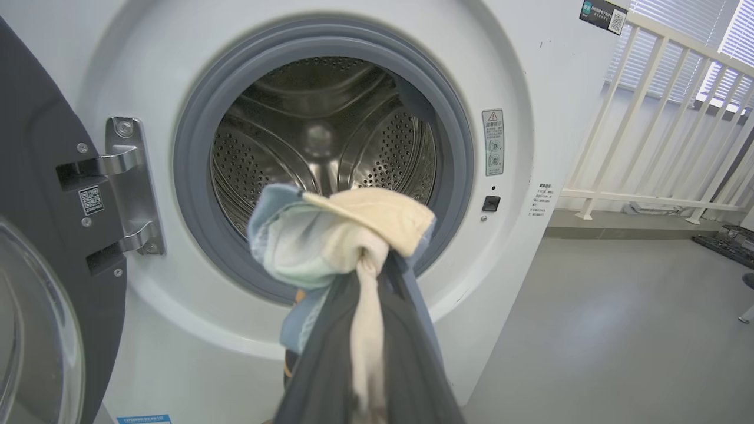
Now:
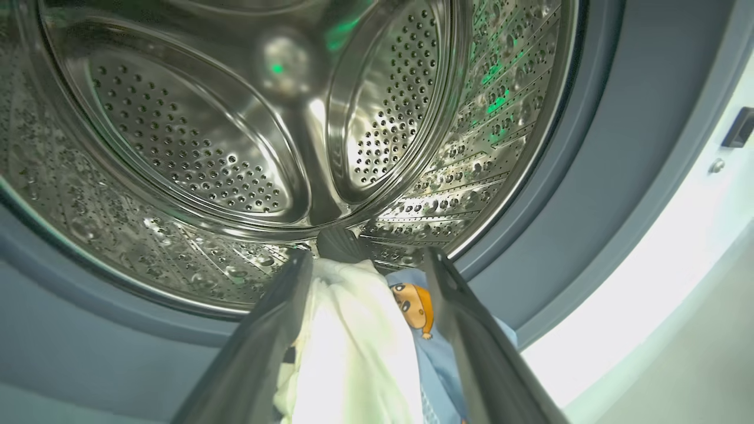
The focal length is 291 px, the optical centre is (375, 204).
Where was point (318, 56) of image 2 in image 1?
[338, 136]
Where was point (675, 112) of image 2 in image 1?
[448, 195]
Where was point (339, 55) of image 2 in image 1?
[350, 136]
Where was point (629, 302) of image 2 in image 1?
[454, 276]
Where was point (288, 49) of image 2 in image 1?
[320, 131]
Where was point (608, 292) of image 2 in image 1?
[438, 266]
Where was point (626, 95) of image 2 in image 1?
[443, 185]
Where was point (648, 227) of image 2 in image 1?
[446, 237]
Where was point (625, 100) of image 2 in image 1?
[443, 187]
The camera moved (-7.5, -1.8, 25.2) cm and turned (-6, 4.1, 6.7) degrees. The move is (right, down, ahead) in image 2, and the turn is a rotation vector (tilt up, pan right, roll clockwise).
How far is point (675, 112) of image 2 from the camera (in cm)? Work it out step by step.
Same point in image 1: (448, 195)
Lens distortion: too large to triangulate
Estimated depth ≈ 12.5 cm
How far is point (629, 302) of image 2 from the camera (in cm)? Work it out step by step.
Same point in image 1: (454, 276)
Lens distortion: too large to triangulate
Estimated depth ≈ 18.4 cm
